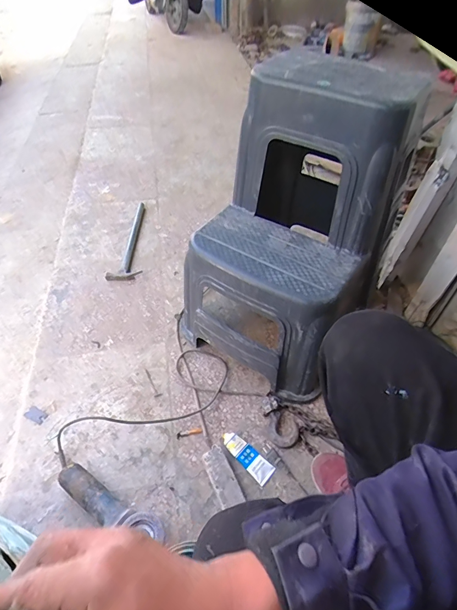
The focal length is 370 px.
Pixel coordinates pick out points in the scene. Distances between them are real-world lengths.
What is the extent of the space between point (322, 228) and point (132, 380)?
801 mm

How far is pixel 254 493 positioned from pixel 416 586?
0.626 metres

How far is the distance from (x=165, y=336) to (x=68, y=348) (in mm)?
286

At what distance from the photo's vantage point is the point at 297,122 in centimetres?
80.9

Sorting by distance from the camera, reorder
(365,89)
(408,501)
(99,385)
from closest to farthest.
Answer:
(408,501), (365,89), (99,385)

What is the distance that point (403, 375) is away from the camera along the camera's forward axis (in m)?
0.456

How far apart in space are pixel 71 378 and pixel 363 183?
895mm

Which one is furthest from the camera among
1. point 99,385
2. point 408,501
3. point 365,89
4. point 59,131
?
point 59,131

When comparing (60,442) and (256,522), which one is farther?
(60,442)

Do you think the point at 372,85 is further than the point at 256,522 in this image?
Yes

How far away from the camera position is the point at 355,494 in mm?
311

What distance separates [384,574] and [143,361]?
877mm

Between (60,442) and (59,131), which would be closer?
(60,442)

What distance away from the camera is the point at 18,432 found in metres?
0.925

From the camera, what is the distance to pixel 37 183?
1.780m

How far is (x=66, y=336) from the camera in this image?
3.705ft

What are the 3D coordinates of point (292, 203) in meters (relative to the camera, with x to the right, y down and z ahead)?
(0.226, -0.360, 1.307)

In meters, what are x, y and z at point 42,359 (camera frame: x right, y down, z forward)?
(-0.542, 0.159, 1.073)

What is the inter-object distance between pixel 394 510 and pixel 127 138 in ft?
7.499

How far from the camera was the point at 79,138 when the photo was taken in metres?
2.117

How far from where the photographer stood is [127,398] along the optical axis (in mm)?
987

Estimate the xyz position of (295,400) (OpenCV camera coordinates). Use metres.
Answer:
(0.175, 0.251, 0.968)

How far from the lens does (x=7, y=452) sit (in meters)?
0.894
